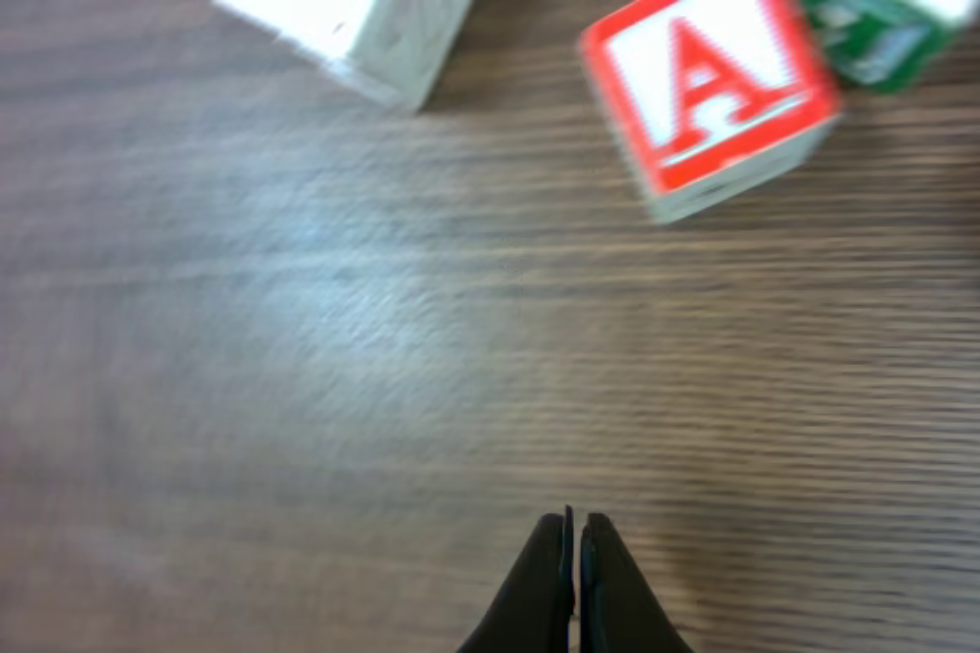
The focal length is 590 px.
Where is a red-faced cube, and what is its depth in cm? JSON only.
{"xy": [708, 73], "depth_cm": 8.9}
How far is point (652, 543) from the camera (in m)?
0.12
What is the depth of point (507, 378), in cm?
12.7
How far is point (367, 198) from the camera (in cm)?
13.2
